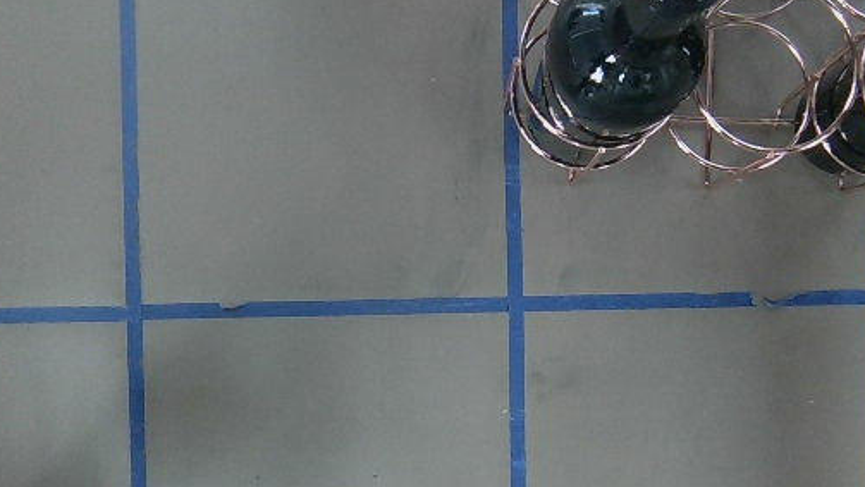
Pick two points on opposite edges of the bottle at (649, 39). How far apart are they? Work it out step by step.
True span ≈ 6.7 cm
Edges: (557, 12), (704, 55)
Span in pixels = √((704 − 557)² + (55 − 12)²) = 153 px
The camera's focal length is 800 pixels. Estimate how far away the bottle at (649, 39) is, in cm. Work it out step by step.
Distance from the camera = focal length × true span ÷ span in pixels = 800 × 6.7 ÷ 153 = 35.0 cm
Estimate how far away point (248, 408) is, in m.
0.51
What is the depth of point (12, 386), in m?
0.51
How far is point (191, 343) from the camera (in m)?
0.51
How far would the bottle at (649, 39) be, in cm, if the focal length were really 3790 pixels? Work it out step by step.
Distance from the camera = focal length × true span ÷ span in pixels = 3790 × 6.7 ÷ 153 = 166.0 cm
